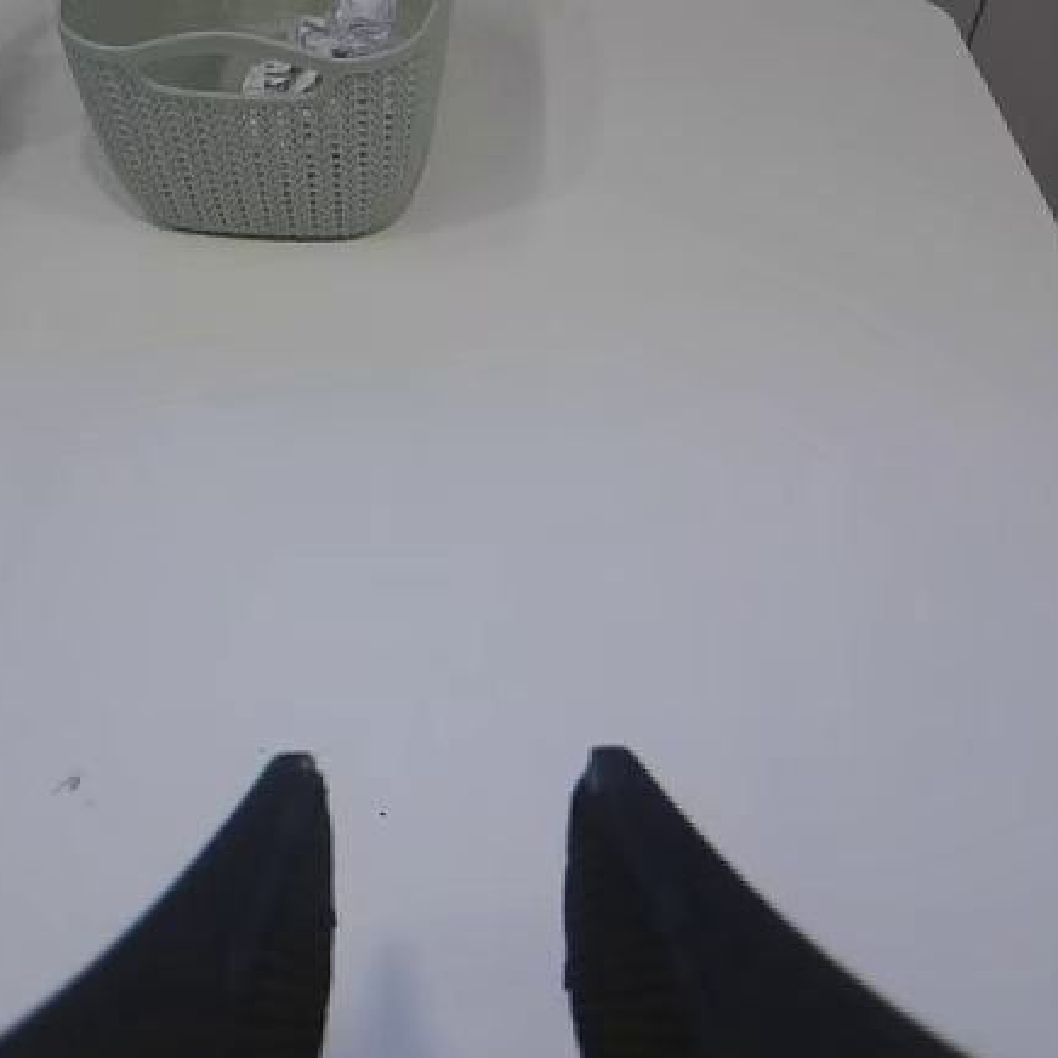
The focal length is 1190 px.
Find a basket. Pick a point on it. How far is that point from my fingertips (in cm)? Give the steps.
Where the fingertips would meet: at (442, 785), depth: about 12.1 cm
Basket: at (258, 134), depth: about 47.0 cm
Forward = object depth - fingertip depth = 47.0 - 12.1 = 34.9 cm
Right of the fingertips: about -7.6 cm
Down from the fingertips: about -18.3 cm
Total distance = sqrt(forward^2 + right^2 + down^2) = sqrt(34.9^2 + (-7.6)^2 + (-18.3)^2) = 40.1 cm
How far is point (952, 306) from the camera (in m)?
0.502
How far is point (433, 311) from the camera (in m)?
0.498
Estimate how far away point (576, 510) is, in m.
0.430
